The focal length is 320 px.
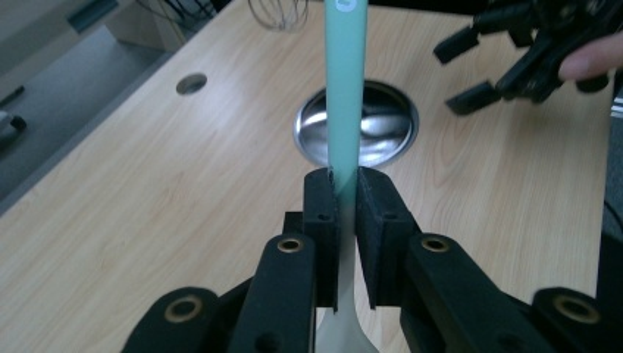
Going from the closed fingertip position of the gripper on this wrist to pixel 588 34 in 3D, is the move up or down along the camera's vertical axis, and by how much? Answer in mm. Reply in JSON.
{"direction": "up", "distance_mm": 109}

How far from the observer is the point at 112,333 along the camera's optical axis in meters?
0.289

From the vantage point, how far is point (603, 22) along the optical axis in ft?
0.731

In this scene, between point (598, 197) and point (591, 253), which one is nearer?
point (591, 253)

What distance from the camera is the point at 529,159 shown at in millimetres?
314

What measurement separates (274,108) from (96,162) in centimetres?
24.6

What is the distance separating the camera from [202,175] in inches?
14.76

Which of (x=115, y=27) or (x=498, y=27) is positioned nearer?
(x=498, y=27)

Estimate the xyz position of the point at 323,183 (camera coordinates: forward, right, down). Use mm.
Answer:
(95, 3, 2)

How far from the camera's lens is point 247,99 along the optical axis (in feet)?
1.436

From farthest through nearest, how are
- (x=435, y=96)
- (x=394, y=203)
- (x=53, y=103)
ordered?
1. (x=53, y=103)
2. (x=435, y=96)
3. (x=394, y=203)

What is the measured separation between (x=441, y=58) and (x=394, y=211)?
306 millimetres

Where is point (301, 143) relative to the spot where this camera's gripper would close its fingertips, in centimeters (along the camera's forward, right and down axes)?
(25.6, -2.1, -4.6)

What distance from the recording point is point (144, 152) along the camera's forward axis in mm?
414

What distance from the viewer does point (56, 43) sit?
3.717 feet

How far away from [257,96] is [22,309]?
1.135ft

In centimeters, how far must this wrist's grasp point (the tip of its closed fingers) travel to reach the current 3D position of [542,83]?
22.5

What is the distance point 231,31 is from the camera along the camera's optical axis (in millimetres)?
543

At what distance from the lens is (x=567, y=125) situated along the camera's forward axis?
327 millimetres

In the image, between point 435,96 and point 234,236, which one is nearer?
point 234,236

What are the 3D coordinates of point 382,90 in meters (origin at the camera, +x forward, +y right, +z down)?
(0.394, 0.087, -0.106)

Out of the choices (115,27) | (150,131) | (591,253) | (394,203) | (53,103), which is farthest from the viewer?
(115,27)

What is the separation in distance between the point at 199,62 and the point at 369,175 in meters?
0.490

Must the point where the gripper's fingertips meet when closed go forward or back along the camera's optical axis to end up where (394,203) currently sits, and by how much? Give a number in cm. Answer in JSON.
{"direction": "back", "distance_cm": 3.1}

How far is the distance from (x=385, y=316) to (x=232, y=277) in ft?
0.465

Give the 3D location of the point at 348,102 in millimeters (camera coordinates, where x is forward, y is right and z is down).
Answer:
(89, 10, -21)

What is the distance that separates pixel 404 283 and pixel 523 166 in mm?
301
